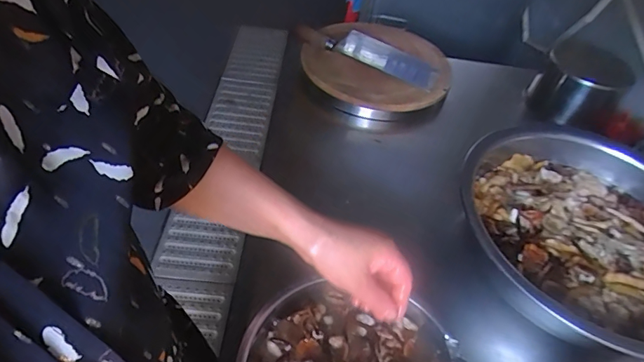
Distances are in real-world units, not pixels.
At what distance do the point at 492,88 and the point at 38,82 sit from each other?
46.73 inches

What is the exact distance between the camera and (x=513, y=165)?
2.434 ft

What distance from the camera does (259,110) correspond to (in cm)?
209.3

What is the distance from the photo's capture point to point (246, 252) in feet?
4.956

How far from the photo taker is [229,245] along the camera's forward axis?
1551mm

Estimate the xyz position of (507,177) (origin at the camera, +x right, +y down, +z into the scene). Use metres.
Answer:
(0.317, -0.007, 0.730)

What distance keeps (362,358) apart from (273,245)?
1015 millimetres

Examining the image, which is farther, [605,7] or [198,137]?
[605,7]

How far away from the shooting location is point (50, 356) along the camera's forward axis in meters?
0.168

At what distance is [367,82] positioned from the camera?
2.968 ft

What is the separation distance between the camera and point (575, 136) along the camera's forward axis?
748mm

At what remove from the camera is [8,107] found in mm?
176

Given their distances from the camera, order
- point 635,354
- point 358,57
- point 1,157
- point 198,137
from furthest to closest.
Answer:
1. point 358,57
2. point 635,354
3. point 198,137
4. point 1,157

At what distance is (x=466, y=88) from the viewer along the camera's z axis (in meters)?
1.240

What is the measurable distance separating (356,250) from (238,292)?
1125mm

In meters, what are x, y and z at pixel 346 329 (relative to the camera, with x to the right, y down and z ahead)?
(0.029, 0.177, 0.510)

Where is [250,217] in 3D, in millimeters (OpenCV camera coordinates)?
(-67, 35, 401)

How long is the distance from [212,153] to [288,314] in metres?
0.225

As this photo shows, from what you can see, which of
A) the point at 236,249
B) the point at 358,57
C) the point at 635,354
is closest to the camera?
the point at 635,354

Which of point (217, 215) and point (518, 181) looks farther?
point (518, 181)

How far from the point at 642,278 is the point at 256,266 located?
3.653ft

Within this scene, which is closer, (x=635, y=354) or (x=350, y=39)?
(x=635, y=354)

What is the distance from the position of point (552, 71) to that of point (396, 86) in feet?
1.225
